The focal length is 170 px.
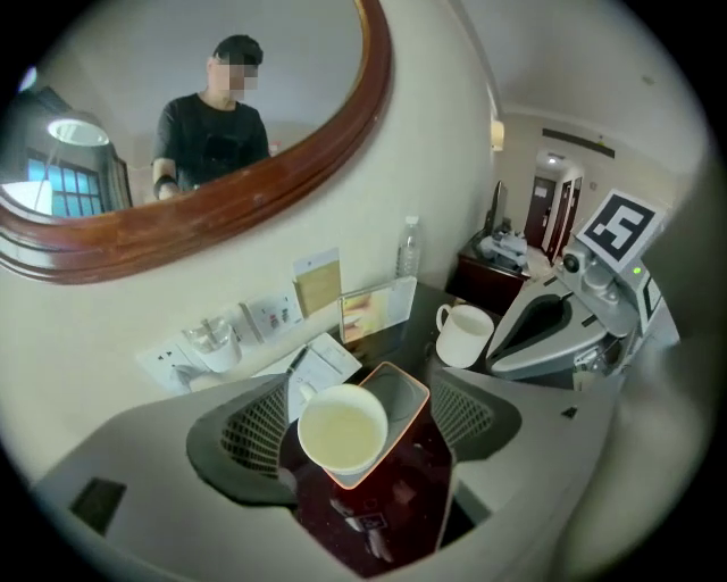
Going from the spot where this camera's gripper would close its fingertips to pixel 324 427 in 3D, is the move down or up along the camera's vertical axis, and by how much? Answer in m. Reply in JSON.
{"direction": "down", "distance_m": 0.084}

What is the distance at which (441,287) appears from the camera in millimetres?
1019

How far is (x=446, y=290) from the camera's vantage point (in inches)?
46.12

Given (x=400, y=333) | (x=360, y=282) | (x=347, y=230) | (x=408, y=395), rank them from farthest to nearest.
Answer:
(x=360, y=282), (x=400, y=333), (x=347, y=230), (x=408, y=395)

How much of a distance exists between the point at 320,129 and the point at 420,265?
57.7cm

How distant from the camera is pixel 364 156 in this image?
0.294 meters

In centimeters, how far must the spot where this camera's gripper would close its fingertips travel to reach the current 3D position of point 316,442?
10.1

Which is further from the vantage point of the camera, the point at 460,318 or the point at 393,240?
the point at 393,240

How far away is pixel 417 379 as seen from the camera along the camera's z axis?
27.5 centimetres

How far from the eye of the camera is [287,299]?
0.289m

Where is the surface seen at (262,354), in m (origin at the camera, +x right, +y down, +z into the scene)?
(-0.176, 0.124, 0.282)

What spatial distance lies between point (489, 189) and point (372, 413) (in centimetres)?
237.3

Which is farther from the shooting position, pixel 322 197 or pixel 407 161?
pixel 407 161

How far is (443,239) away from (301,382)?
0.826 metres

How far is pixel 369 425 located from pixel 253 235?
271mm

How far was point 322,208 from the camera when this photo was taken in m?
0.278

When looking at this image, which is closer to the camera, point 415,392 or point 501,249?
point 415,392

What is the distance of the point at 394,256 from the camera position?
49.3 centimetres

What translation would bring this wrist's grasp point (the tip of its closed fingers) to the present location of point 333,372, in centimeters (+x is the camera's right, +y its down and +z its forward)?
(-5.2, 9.8, 17.6)

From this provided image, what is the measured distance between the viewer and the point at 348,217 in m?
0.327

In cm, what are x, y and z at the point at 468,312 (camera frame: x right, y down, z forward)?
(20.8, 4.7, 28.9)

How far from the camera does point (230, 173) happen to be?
15.0 centimetres

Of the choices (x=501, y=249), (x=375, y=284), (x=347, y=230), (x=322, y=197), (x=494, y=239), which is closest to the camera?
(x=322, y=197)

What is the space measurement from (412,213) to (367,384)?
0.479m

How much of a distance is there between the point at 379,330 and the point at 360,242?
20.2cm

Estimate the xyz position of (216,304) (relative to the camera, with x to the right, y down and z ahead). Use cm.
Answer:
(-20.3, 2.4, 20.4)

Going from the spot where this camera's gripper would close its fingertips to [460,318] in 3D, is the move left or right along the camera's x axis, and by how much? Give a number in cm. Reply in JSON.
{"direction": "right", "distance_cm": 18.2}
